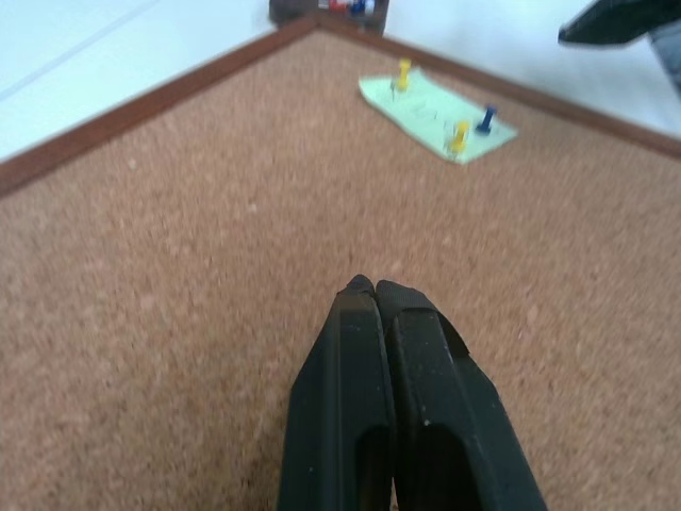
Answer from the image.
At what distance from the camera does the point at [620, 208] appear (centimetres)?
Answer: 18.3
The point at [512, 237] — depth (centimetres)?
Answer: 16.7
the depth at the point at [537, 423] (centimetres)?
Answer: 12.0
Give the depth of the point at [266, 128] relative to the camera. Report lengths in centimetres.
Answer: 20.3
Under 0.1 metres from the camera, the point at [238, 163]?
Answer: No
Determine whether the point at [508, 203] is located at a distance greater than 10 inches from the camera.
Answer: No
